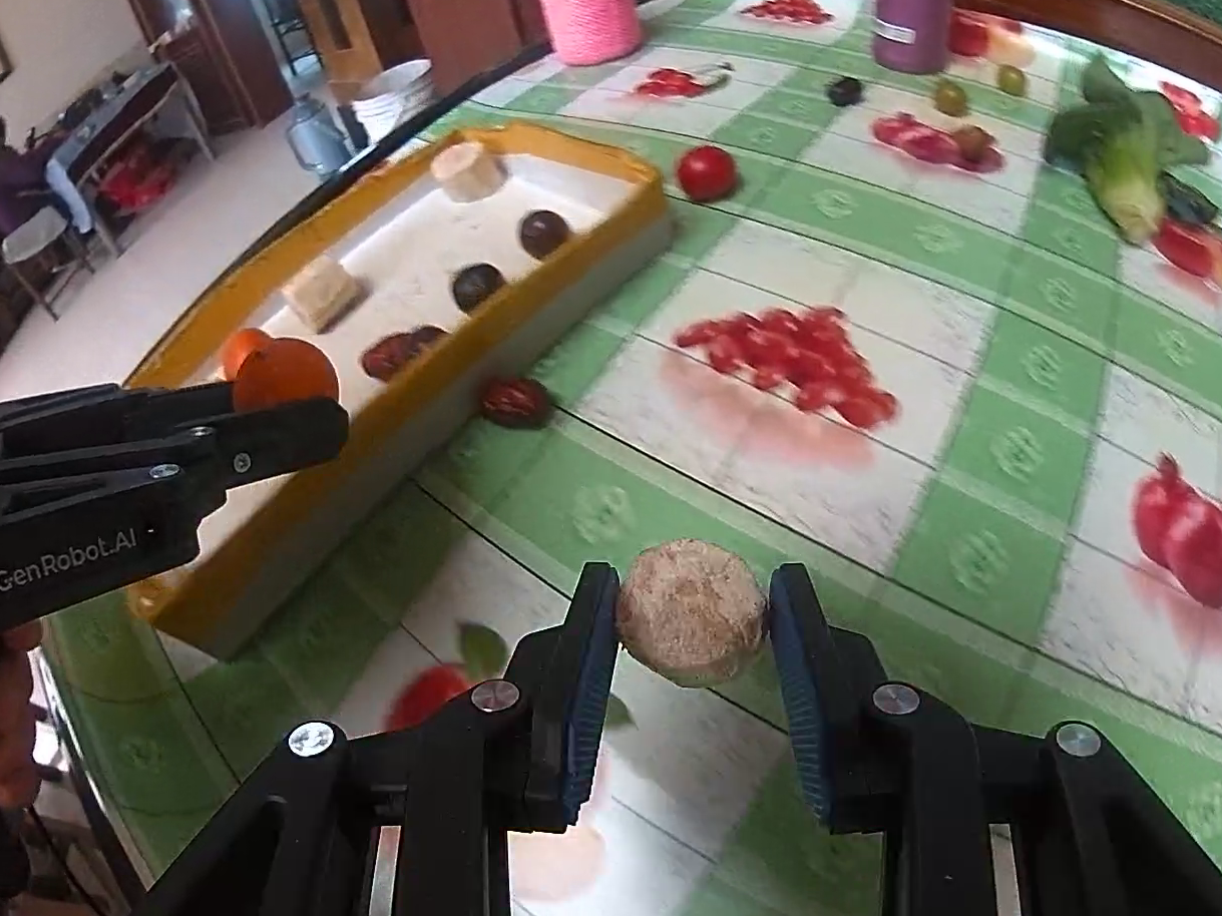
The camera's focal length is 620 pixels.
<question>If detections are sorted by top-left-origin y in descending order, which comes first, the tomato seen at [705, 170] or the beige ball?</question>
<answer>The beige ball</answer>
<question>After a 90-degree counterclockwise rotation of the image, is the orange seen at [288, 370] positioned above or below the beige ball?</question>
<answer>Below</answer>
<question>Judging sizes from this photo as if everything were the same distance away, would you underestimate or overestimate the size of the tomato seen at [705, 170] relative to the beige ball?</question>
<answer>Underestimate</answer>
<question>Which is horizontally closer to the image's left edge, the orange seen at [288, 370] or the beige ball?</question>
<answer>The orange</answer>
<question>To bring the camera into contact with one of the beige ball or the tomato seen at [705, 170], which needs more travel?</question>
<answer>The tomato</answer>
